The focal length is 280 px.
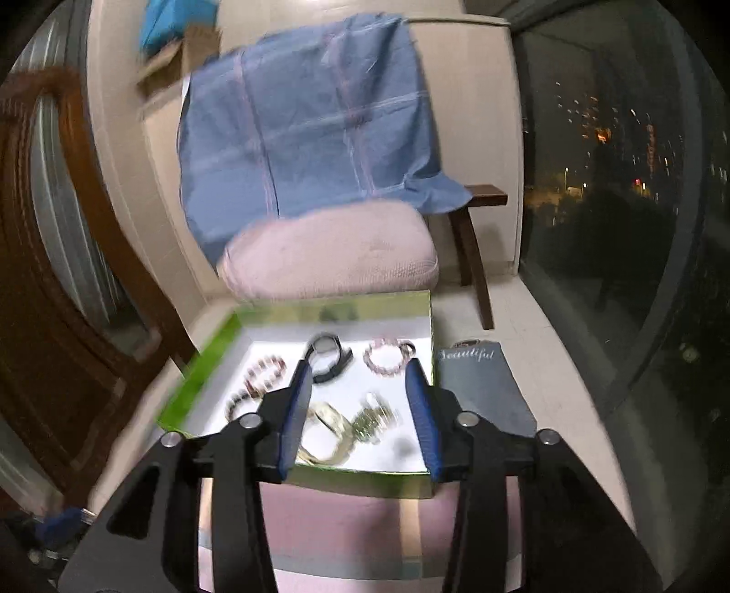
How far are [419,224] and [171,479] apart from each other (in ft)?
1.716

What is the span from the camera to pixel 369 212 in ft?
1.893

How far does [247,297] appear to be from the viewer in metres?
0.417

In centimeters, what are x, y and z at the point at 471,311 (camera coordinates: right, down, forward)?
(41.3, 5.7, 99.6)

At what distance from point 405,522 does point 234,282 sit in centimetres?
42.1

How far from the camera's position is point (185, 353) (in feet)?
1.123

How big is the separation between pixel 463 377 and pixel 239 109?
3.402 feet

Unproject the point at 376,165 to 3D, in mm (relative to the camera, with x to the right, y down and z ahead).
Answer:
(53, -436, 863)

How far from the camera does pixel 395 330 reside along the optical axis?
339mm

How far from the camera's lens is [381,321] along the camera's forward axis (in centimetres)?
33.7

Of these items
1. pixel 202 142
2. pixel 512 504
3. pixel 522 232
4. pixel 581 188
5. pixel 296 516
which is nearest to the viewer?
pixel 512 504

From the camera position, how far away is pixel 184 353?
1.118ft

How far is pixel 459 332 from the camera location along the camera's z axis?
3.029ft

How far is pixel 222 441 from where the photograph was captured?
0.065 meters

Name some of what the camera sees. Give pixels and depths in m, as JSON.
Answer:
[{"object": "grey card", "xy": [483, 388], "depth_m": 0.265}]

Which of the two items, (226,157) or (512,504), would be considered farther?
(226,157)

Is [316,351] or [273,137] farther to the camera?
[273,137]

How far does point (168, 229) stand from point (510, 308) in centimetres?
153.3
